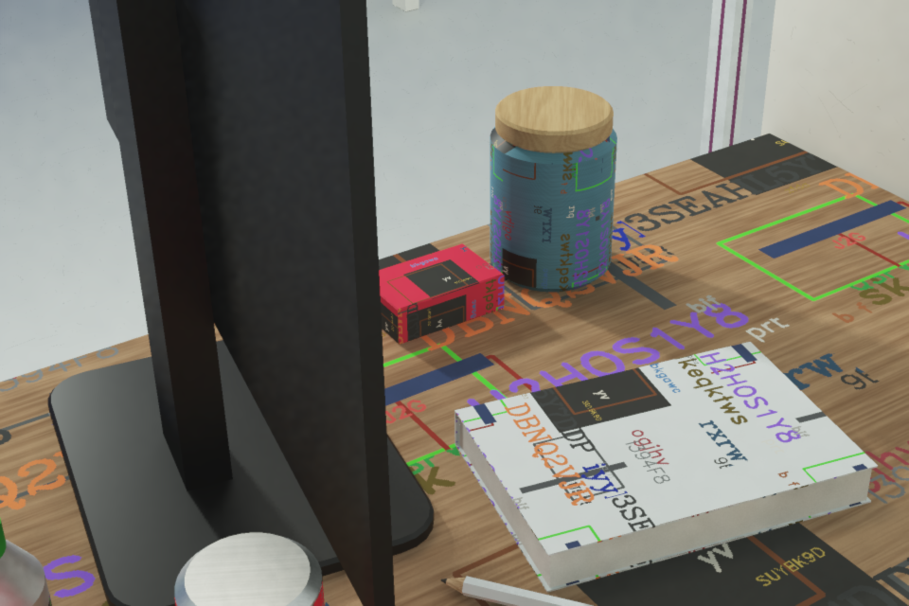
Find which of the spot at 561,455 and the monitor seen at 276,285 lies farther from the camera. the spot at 561,455
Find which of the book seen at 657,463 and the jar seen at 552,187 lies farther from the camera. the jar
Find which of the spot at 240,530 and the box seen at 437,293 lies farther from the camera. the box seen at 437,293
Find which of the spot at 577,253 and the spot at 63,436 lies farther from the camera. the spot at 577,253
